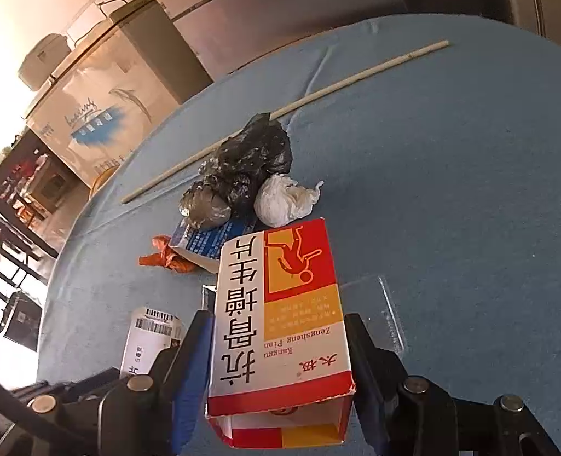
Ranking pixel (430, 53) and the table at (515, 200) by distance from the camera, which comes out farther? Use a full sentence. Of pixel (430, 53) and the table at (515, 200), the more remote from the camera is pixel (430, 53).
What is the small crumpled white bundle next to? It is right next to a crumpled black plastic bag.
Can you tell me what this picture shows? A dark gripper holds a red, white and yellow box with Chinese writing above a blue-grey tabletop, with crumpled plastic bags, other small items and a long thin stick beyond it.
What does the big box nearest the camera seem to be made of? It seems to be made of thin printed cardboard.
